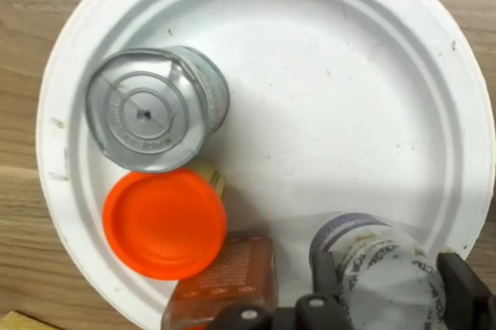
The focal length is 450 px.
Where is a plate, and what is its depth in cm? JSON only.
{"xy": [356, 131], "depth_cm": 22.8}
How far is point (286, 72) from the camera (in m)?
0.22
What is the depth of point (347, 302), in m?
0.16
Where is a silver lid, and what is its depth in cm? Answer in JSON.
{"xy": [144, 95], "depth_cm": 15.9}
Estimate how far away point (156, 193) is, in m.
0.18
